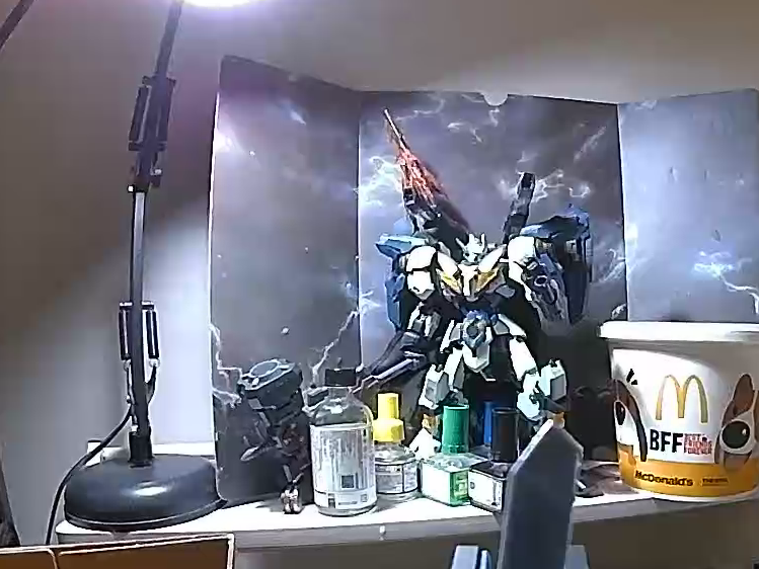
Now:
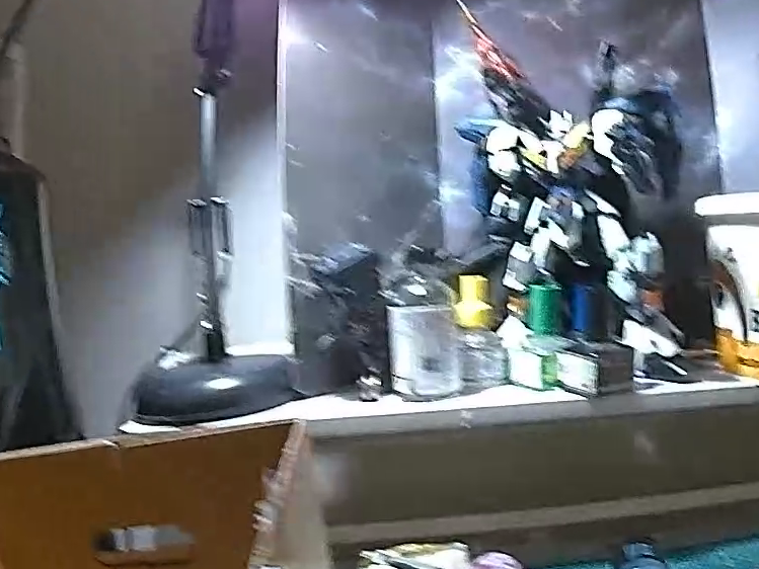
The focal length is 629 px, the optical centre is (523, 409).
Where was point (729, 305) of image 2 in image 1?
[629, 423]
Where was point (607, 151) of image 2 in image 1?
[518, 278]
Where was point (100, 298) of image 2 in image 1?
[27, 384]
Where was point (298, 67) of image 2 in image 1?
[230, 173]
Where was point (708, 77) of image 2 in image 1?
[619, 191]
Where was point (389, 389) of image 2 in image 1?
[309, 501]
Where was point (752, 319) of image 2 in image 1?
[651, 438]
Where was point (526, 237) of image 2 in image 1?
[440, 358]
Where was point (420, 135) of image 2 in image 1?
[341, 245]
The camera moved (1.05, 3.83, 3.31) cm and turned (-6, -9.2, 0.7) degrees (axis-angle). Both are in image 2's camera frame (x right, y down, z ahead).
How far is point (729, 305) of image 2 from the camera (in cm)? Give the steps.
Match in image 1: (629, 423)
Lens distortion: too large to triangulate
Depth by eye: about 47.7 cm
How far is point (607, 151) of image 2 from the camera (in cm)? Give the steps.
Match in image 1: (518, 278)
Lens distortion: too large to triangulate
Depth by eye: about 45.4 cm
